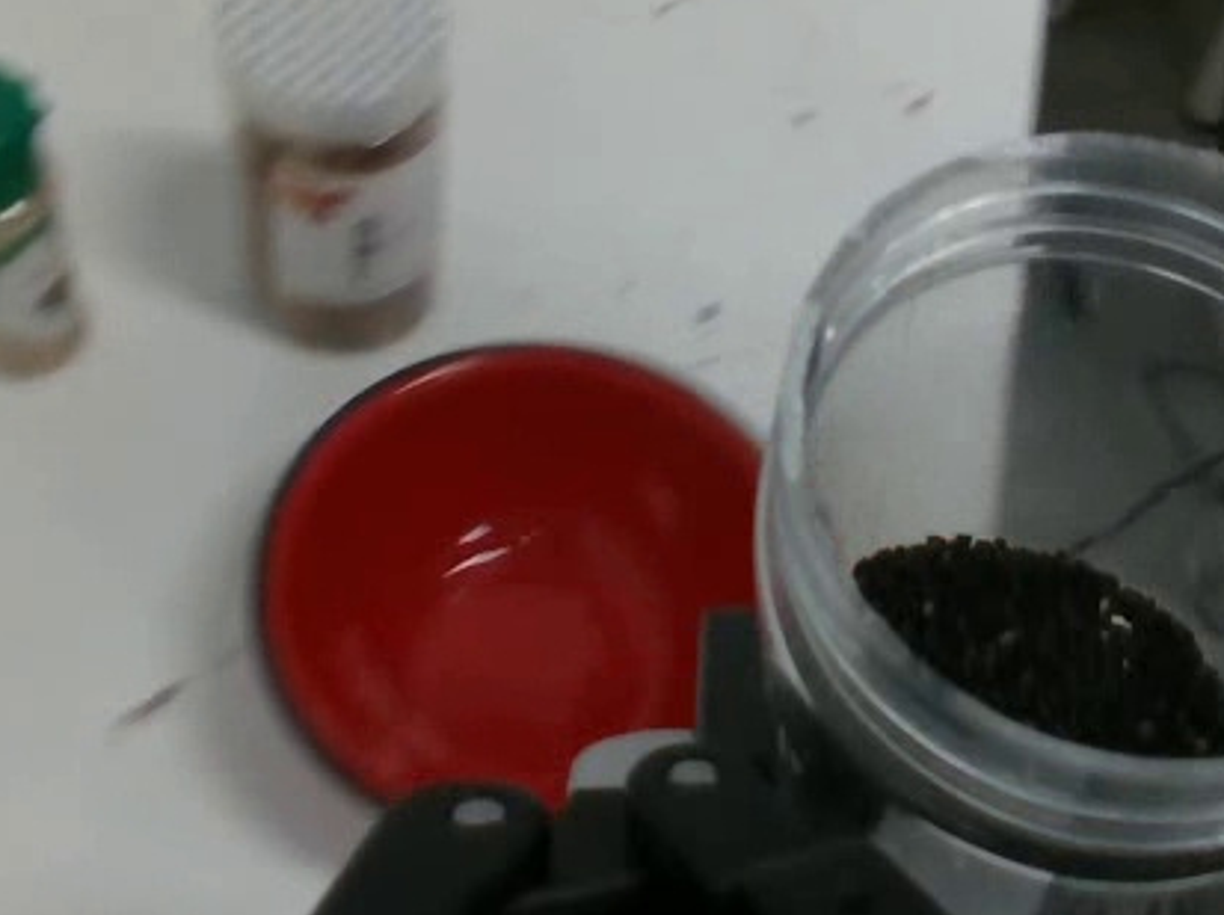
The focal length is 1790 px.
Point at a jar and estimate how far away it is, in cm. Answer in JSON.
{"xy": [333, 28], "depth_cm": 49.4}
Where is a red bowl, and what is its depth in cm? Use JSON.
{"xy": [502, 546], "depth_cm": 54.5}
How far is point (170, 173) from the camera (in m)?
0.60
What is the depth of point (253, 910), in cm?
48.6
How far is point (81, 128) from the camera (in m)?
0.61
